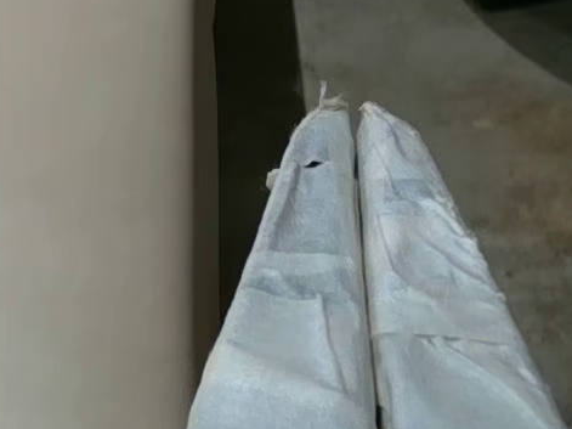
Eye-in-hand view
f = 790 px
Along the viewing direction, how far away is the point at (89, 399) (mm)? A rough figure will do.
around 349 millimetres
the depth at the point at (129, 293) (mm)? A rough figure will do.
around 386 millimetres
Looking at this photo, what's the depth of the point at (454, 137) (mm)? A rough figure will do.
around 1056 millimetres
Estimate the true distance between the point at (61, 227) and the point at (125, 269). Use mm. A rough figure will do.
around 45 millimetres
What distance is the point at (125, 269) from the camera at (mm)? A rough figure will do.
around 396 millimetres
